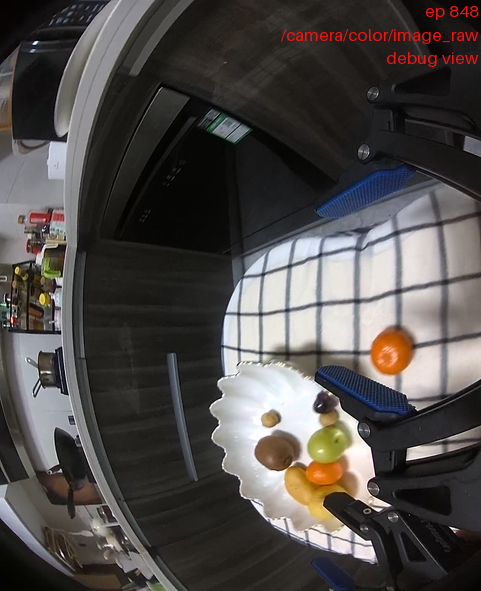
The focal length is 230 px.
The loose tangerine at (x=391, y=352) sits seven inches from the camera.
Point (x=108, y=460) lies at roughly twenty inches from the camera.
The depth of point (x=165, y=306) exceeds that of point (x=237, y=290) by sixteen inches.
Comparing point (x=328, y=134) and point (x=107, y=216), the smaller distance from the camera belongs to point (x=328, y=134).
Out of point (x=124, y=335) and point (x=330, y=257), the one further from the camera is point (x=124, y=335).
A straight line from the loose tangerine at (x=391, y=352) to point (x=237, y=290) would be eleven inches long.
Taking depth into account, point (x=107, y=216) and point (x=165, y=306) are sixteen inches apart.
